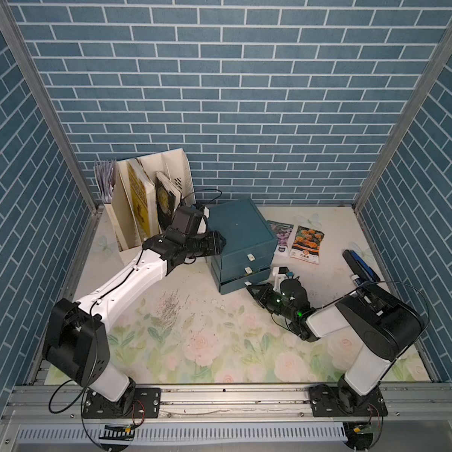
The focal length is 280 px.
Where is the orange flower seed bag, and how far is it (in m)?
(306, 245), 1.097 m
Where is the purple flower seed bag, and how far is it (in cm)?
(283, 230), 113.7 cm
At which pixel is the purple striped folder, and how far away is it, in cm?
(106, 169), 92.7 cm
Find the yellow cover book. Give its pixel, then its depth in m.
(144, 196), 0.930 m
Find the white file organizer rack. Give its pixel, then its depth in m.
(148, 189), 0.921 m
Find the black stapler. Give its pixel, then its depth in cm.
(350, 260), 102.6 cm
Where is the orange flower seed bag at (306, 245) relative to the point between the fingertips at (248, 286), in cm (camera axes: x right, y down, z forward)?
25.0, -12.7, 15.9
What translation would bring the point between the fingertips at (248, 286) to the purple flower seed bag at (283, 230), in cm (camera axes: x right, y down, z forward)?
16.9, -18.7, 19.9
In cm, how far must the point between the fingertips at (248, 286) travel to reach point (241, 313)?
9.2
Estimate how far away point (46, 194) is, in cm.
93.0
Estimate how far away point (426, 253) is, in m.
0.876
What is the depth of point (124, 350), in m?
0.846
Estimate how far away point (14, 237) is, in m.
0.780
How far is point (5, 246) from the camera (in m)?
0.743
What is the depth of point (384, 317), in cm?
51.4
